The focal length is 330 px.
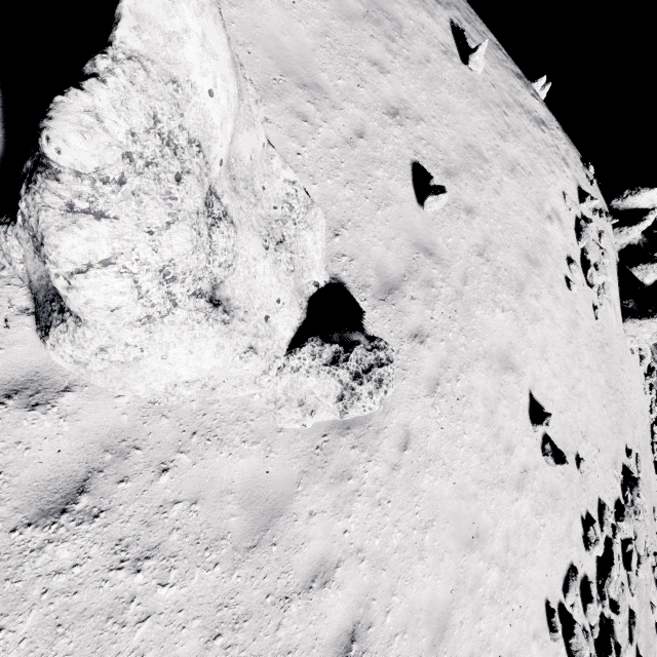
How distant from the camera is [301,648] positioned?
13.6 ft

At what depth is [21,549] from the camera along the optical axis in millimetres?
2883

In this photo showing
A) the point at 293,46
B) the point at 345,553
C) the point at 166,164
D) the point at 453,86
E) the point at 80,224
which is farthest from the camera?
the point at 453,86

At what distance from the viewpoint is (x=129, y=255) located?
2369 millimetres

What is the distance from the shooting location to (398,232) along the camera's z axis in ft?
22.5

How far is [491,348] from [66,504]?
8492 mm

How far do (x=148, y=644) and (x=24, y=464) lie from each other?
2143 mm

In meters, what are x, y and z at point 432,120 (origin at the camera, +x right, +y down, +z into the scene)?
(2.64, -5.28, 8.34)

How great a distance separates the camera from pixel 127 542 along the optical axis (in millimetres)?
3322

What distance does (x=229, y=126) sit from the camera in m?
2.95

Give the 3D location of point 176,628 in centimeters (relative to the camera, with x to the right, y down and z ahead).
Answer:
(-158, 312, 341)

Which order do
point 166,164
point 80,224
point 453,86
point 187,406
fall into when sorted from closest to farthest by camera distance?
point 80,224 < point 166,164 < point 187,406 < point 453,86

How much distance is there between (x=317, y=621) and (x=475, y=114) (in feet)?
41.3

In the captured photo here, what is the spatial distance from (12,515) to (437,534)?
609 cm

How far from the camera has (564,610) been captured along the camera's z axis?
8.62 metres

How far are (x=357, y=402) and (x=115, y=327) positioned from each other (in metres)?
3.10

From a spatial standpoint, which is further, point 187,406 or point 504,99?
point 504,99

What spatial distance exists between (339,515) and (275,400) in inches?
79.7

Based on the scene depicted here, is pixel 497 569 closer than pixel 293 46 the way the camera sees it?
No

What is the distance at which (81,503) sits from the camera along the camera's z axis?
3.18 m

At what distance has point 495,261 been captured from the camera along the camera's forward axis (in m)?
9.21

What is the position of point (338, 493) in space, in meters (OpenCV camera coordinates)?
(0.15, 2.47, 4.92)

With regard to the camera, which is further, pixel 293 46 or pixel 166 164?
pixel 293 46
